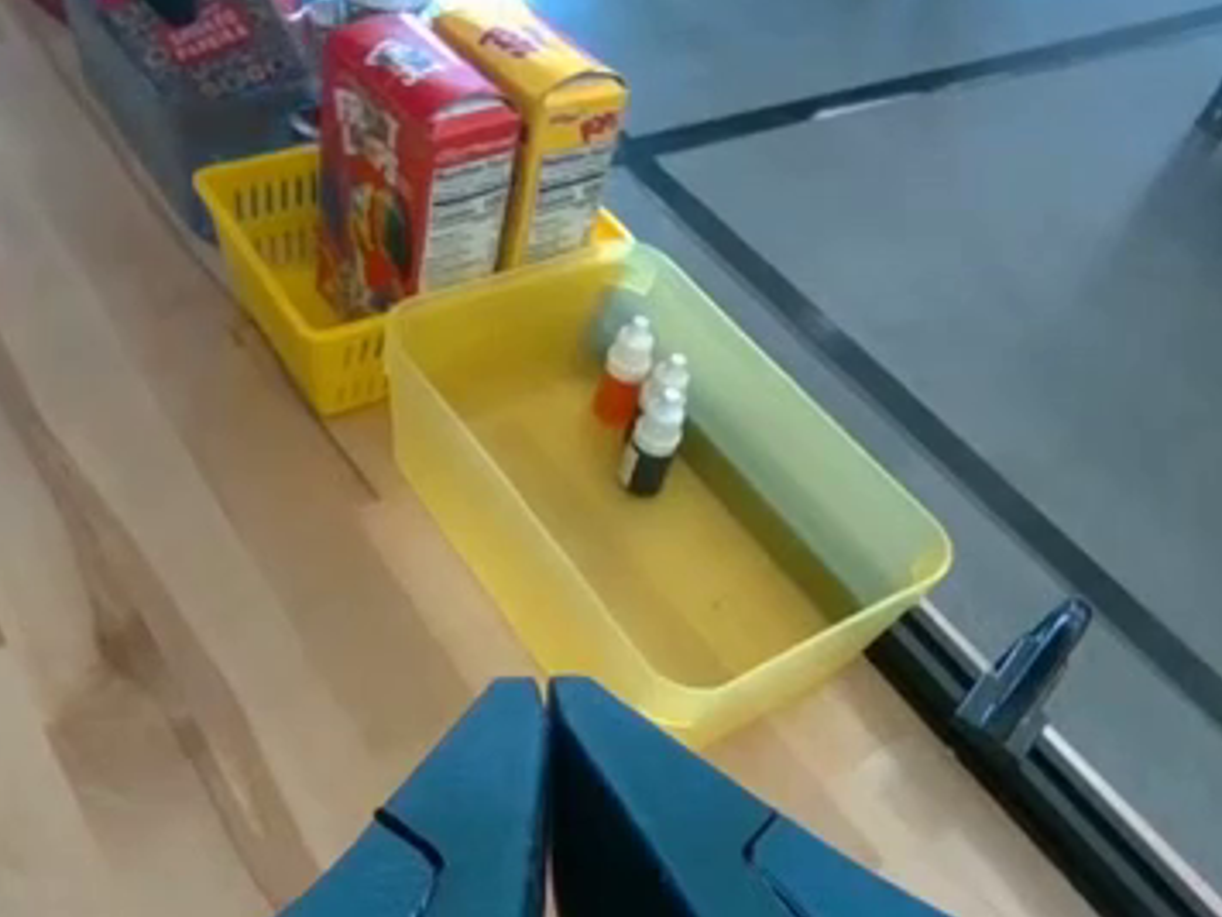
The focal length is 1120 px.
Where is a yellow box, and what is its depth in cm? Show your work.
Pixel: (561, 87)
Endpoints: (519, 10), (581, 246)
Apparent span = sqrt((581 - 519)^2 + (246 - 10)^2) = 244 px
Real span ≈ 9.0 cm
Depth = focal length * real span / apparent span = 1120 * 9.0 / 244 = 41.3 cm
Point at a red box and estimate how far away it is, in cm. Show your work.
Pixel: (417, 121)
Endpoints: (415, 288), (424, 24)
Apparent span = sqrt((424 - 415)^2 + (288 - 24)^2) = 264 px
Real span ≈ 9.3 cm
Depth = focal length * real span / apparent span = 1120 * 9.3 / 264 = 39.5 cm
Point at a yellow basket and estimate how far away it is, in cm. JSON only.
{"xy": [266, 190], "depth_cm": 46.7}
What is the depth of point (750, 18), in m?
2.56
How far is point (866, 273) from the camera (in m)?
2.00
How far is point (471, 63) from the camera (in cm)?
40.7
